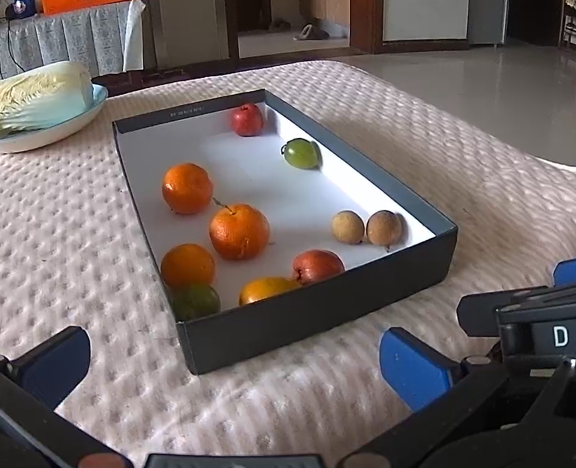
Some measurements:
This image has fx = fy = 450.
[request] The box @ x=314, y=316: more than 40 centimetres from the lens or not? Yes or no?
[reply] no
